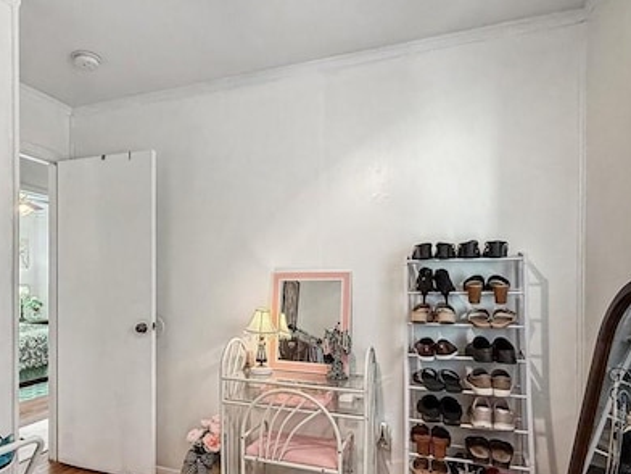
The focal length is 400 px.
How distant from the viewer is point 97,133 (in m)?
2.82

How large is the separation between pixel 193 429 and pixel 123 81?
223 cm

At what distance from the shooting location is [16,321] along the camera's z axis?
1639 millimetres

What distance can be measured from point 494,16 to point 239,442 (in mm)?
2541

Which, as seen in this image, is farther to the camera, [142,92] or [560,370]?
[142,92]

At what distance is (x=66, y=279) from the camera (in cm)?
259

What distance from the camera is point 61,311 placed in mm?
2568

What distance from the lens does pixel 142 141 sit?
2.73 metres

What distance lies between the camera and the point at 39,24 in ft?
6.56

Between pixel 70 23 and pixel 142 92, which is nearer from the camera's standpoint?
pixel 70 23

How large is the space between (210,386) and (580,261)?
2073 millimetres

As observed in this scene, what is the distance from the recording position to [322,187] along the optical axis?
239 centimetres

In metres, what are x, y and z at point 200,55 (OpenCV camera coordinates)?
(-0.66, -0.98, 2.35)

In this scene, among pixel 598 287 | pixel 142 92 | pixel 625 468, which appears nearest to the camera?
pixel 625 468

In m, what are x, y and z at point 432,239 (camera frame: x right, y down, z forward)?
(0.58, 0.03, 2.21)

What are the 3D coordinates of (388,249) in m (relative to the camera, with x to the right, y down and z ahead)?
(0.37, 0.08, 2.24)

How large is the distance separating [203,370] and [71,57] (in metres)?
1.96

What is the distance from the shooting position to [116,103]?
280cm

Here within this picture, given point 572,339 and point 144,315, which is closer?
point 572,339

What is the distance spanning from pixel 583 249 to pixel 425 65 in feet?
3.90

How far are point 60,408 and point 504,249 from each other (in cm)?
291

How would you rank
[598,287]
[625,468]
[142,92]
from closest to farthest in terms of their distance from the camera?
[625,468]
[598,287]
[142,92]

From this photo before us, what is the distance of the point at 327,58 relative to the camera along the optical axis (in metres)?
2.45
